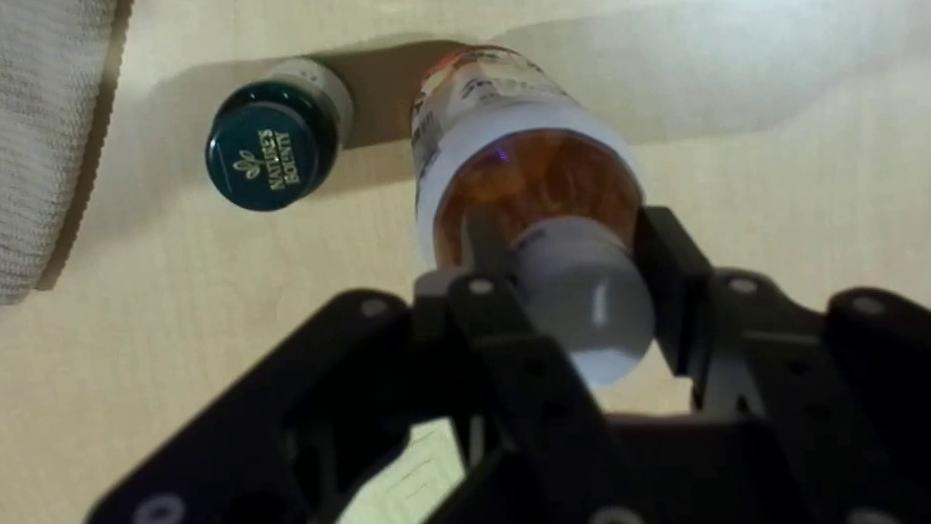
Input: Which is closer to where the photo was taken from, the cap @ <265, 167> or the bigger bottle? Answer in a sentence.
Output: The bigger bottle is in front.
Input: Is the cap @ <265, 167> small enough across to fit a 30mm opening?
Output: No.
